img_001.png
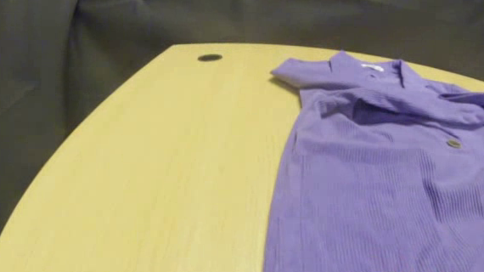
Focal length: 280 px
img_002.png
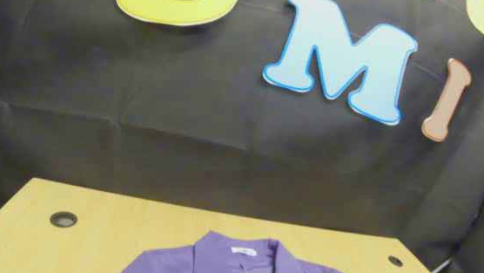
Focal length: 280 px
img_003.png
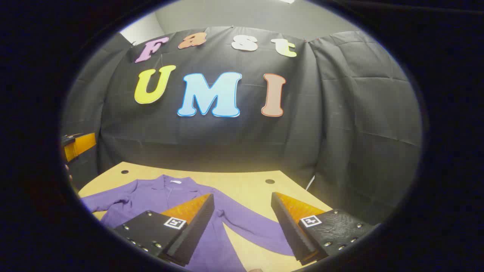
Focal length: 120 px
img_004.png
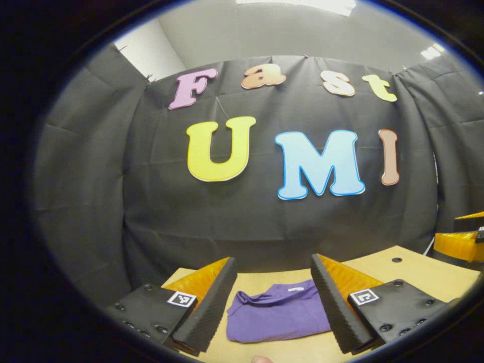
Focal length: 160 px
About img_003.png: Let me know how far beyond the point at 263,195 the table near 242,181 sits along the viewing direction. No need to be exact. Close to 5 inches.
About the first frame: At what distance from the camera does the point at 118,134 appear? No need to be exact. Looks like 15 inches.
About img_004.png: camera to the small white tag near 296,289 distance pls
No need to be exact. I'd estimate 18 inches.
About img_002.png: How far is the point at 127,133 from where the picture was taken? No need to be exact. Maybe 26 inches.
